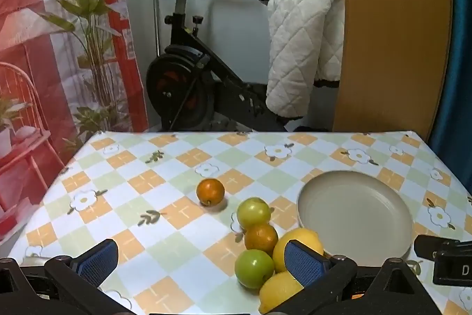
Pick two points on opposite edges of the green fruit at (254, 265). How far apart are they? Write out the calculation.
Physical size ≈ 4.4 cm
Opposite edges: (239, 281), (267, 253)
Apparent size = sqrt((267 - 239)^2 + (281 - 253)^2) = 40 px
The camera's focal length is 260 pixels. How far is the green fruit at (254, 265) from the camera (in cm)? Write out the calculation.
Depth = focal length * physical size / apparent size = 260 * 4.4 / 40 = 28.6 cm
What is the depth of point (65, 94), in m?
0.852
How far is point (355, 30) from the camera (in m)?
0.505
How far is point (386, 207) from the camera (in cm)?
34.7
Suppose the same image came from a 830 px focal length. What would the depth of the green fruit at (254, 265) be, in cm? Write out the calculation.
Depth = focal length * physical size / apparent size = 830 * 4.4 / 40 = 91.3 cm
